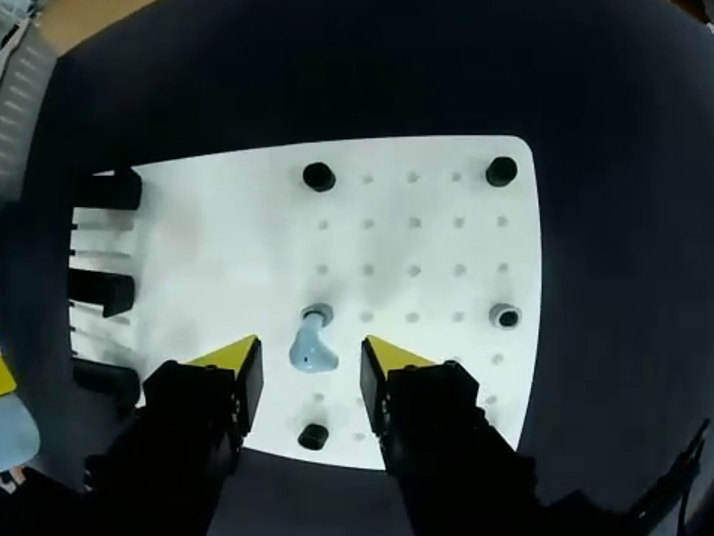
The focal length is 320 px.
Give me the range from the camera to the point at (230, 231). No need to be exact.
147 mm.
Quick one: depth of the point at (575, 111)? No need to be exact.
124 mm.
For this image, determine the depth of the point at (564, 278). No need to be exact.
127 mm.
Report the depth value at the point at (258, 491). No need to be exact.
151 mm.
